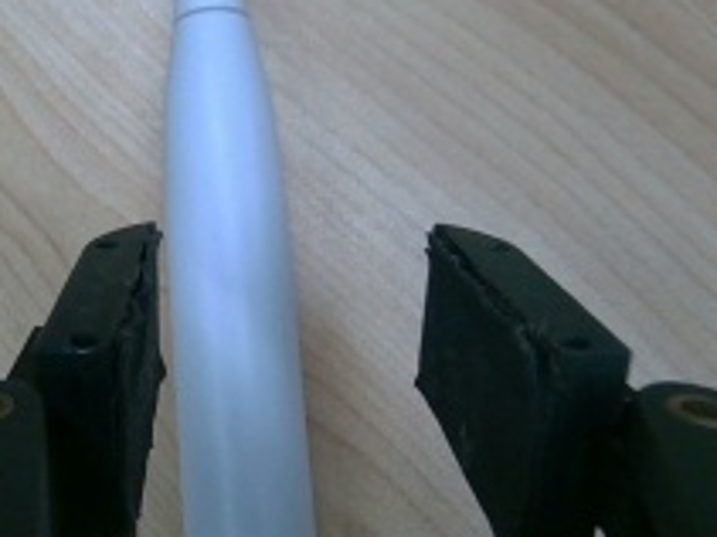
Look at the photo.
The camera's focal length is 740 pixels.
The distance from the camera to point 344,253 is 0.161 m.
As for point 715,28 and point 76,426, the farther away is point 715,28.
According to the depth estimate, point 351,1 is 0.165 m from the camera.
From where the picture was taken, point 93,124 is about 0.156 m away.
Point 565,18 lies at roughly 0.171 m from the camera.
